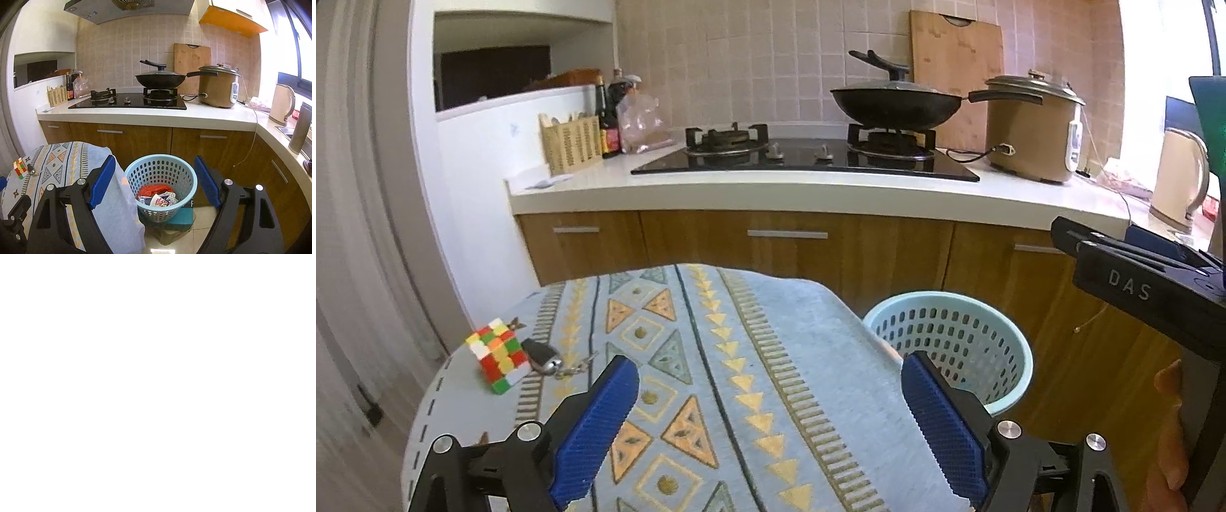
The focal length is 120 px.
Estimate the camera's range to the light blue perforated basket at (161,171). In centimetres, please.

55.0 centimeters.

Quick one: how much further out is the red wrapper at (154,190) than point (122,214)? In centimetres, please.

28.3 centimeters.

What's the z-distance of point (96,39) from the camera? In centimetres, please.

84.0 centimeters.

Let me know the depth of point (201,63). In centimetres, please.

85.3 centimeters.

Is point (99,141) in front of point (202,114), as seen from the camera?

No.

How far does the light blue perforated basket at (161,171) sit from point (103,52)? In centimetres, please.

112.4 centimeters.

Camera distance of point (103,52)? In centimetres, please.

90.2 centimeters.

